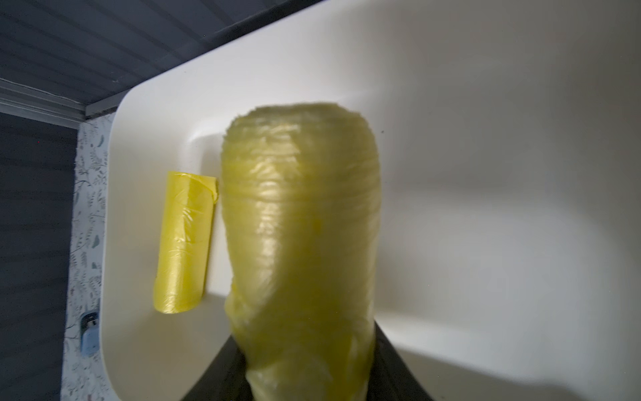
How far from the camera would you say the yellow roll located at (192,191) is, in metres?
0.210 metres.

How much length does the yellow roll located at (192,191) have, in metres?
0.124 metres.

